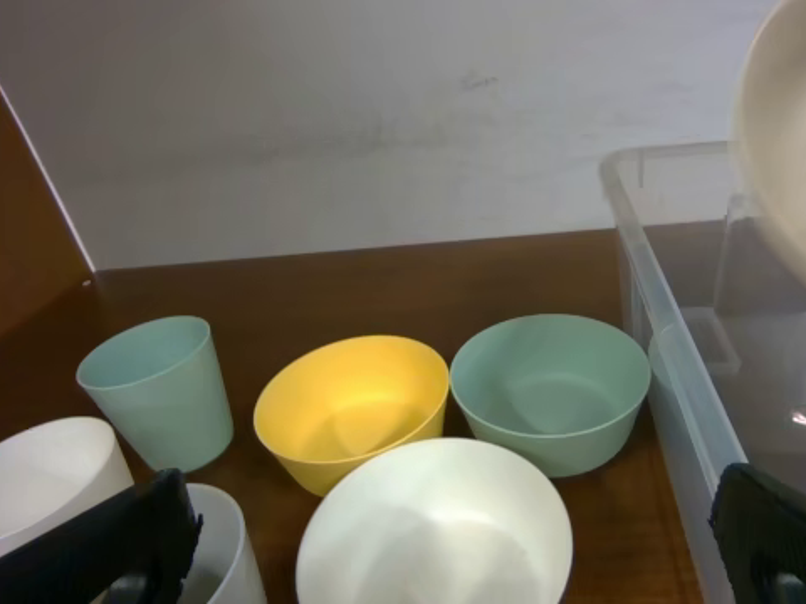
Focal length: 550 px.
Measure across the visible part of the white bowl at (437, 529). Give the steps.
True size: about 11.8 cm
Edge pixels: (311, 520), (568, 520)
Size in pixels = 568 - 311 = 257 px
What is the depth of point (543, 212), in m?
0.61
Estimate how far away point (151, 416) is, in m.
0.32
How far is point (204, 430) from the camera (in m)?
0.34
